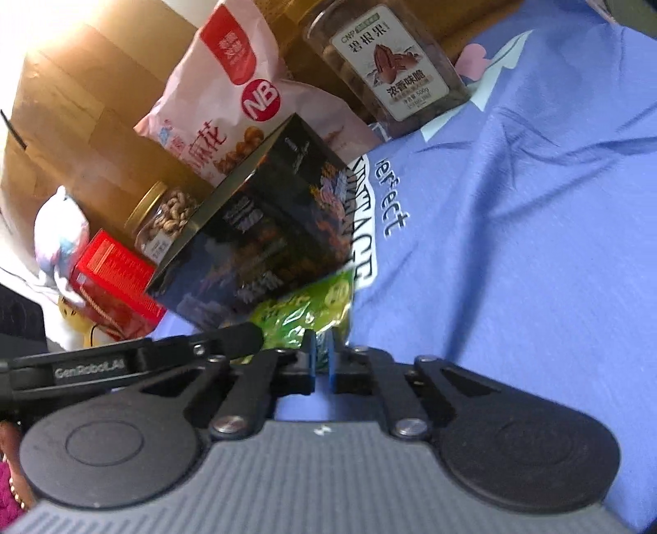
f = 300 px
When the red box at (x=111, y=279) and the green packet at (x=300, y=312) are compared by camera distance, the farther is the red box.
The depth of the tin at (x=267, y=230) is 195 mm.
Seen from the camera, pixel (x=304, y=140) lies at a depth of 237 mm.
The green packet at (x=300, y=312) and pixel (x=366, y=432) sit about 149 mm from each other.
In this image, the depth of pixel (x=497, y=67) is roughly 191 mm.
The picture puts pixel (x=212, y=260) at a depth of 223 mm.
